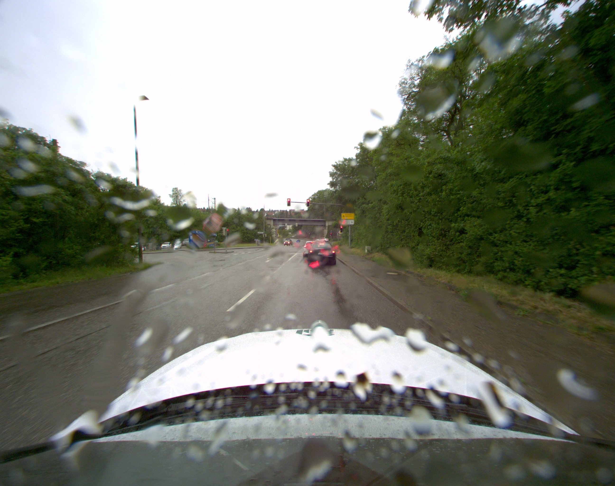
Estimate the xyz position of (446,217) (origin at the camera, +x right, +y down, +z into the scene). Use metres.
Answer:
(5.84, -1.04, 9.94)

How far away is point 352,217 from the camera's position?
2933cm

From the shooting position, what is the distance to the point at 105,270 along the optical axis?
35.6ft

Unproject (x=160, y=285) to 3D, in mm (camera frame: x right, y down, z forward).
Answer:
(-5145, 1466, 7808)

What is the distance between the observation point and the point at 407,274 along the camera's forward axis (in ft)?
30.6

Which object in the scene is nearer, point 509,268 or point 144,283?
point 509,268

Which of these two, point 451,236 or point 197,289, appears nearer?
point 197,289

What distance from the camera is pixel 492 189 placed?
6561 millimetres

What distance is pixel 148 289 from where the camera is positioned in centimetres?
703

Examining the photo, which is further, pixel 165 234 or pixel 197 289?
pixel 165 234

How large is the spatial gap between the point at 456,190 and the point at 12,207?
16.0m

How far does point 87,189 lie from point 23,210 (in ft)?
7.68

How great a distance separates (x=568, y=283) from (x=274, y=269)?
981cm

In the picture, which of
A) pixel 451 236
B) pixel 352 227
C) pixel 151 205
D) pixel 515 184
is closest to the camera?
pixel 515 184

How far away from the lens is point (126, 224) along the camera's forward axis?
1225 cm

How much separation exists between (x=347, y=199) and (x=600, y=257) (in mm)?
43470

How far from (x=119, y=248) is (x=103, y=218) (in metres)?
1.70

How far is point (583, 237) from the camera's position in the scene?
13.9 feet

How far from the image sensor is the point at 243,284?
7879 millimetres

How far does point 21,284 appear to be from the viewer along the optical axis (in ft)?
26.3

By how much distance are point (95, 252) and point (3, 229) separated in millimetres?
3971

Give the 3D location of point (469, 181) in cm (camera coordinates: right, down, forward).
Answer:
(549, -207, 799)

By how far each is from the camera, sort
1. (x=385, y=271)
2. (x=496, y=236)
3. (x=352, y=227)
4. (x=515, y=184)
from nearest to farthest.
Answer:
1. (x=515, y=184)
2. (x=496, y=236)
3. (x=385, y=271)
4. (x=352, y=227)
